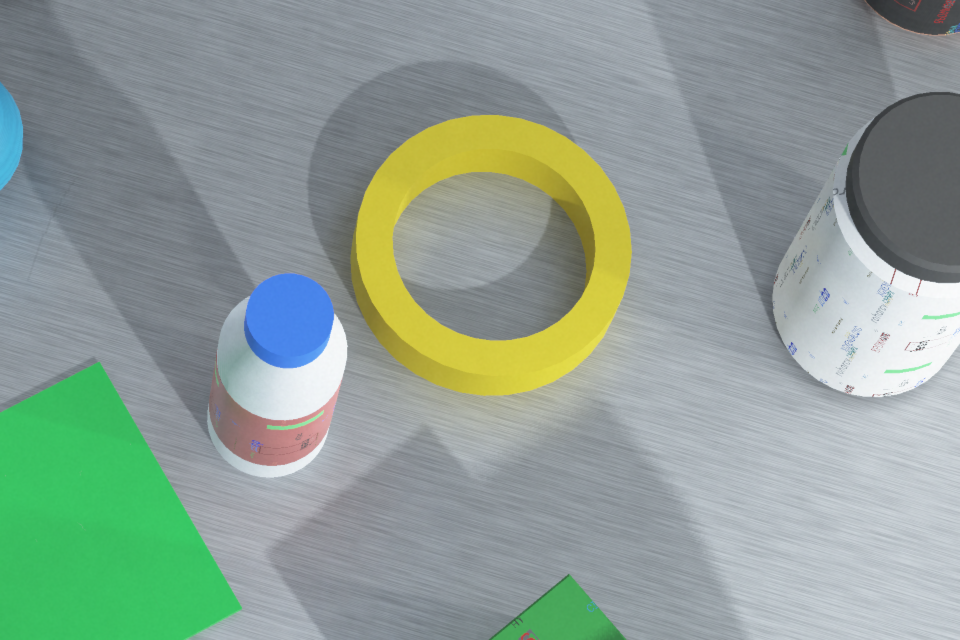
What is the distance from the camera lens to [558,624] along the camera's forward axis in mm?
1316

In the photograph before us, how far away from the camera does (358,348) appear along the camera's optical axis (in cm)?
141.4

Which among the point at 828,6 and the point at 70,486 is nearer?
the point at 70,486

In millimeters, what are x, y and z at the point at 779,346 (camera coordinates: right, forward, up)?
(113, 1434, -10)

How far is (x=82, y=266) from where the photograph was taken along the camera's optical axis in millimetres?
1412

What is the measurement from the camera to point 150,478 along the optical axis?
54.58 inches

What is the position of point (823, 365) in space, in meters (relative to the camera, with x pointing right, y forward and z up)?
(0.128, 1.411, -0.017)

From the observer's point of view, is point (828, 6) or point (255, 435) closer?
point (255, 435)

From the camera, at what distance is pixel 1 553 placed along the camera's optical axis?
1371mm

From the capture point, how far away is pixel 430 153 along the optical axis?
1417 millimetres

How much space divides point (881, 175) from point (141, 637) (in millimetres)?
314

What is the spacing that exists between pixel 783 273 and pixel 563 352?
8.9 centimetres

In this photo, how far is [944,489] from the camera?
4.669ft

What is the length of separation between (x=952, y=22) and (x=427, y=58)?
8.04 inches

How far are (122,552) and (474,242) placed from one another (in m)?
0.180

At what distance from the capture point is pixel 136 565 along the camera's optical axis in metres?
1.375

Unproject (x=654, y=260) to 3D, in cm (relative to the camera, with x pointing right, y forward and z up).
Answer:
(6.6, 144.0, 2.3)

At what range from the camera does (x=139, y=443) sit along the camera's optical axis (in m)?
1.390

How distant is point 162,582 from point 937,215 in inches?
12.21

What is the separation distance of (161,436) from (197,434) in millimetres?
13
